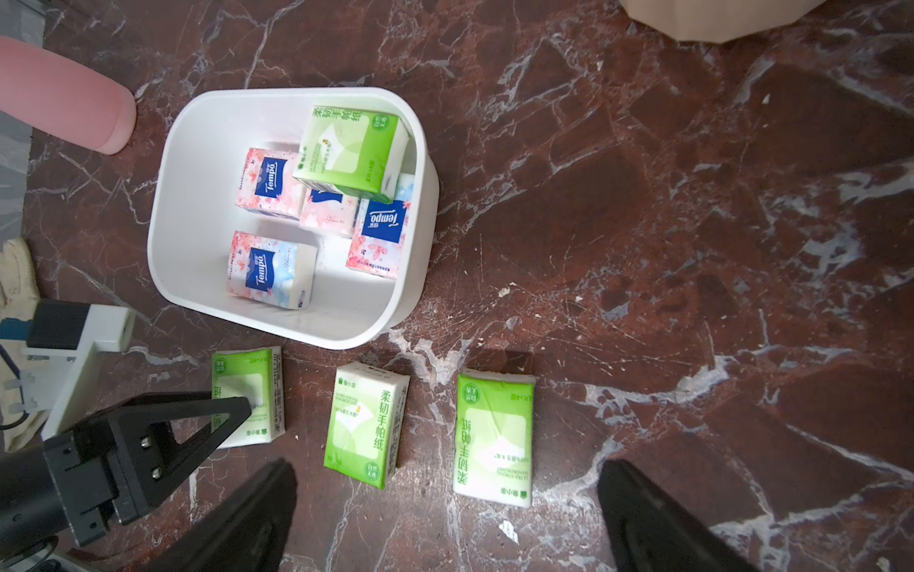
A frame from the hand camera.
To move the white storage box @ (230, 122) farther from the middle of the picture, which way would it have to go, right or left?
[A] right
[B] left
[B]
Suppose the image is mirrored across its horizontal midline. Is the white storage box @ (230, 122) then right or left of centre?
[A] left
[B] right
[A]
